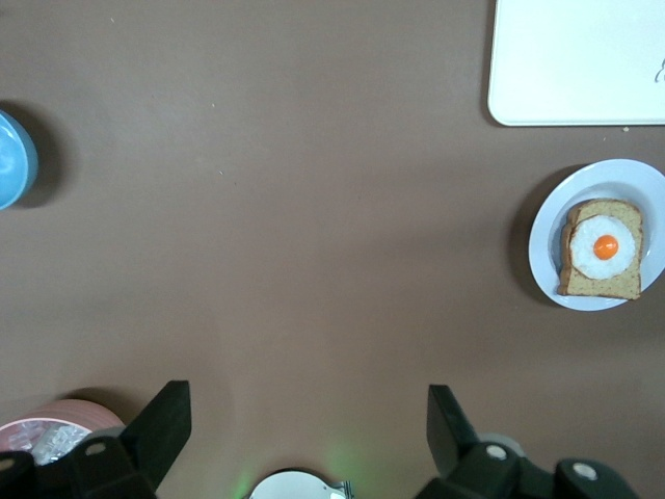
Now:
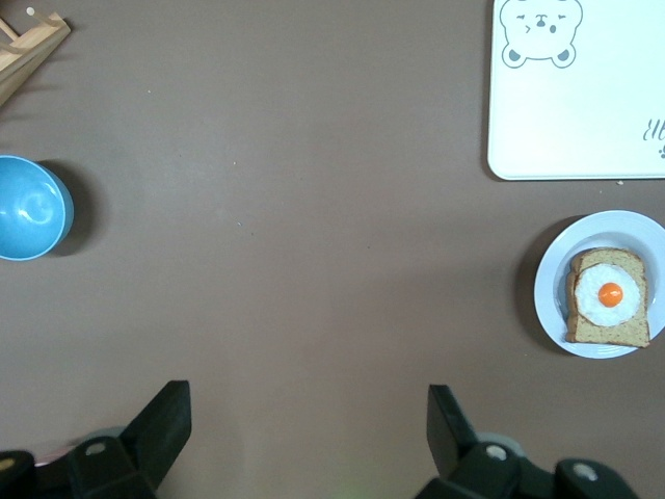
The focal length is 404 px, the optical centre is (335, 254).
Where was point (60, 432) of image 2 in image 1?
[47, 387]
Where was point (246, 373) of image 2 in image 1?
[234, 327]
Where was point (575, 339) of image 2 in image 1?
[566, 292]
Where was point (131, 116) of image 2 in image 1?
[94, 50]
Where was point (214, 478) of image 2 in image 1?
[205, 428]
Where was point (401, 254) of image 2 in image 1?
[393, 204]
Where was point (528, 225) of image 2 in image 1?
[526, 174]
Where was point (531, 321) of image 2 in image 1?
[524, 274]
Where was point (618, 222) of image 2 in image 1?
[620, 172]
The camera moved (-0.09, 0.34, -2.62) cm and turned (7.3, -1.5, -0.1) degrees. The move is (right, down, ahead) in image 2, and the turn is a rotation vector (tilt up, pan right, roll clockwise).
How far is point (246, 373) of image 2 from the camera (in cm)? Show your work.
Same point in image 1: (234, 327)
Lens distortion: small
Without the rotation = (234, 327) rotated by (-7.3, 1.5, 0.1) degrees = (242, 381)
Parallax in y = 381 - 373 = 8 px, too small to triangulate
Depth ≈ 61.4 cm
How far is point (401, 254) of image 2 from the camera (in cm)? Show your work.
Same point in image 1: (393, 204)
Lens distortion: small
Without the rotation = (393, 204) rotated by (-7.3, 1.5, 0.1) degrees = (403, 256)
Parallax in x = 403 - 401 = 2 px, too small to triangulate
Depth ≈ 59.5 cm
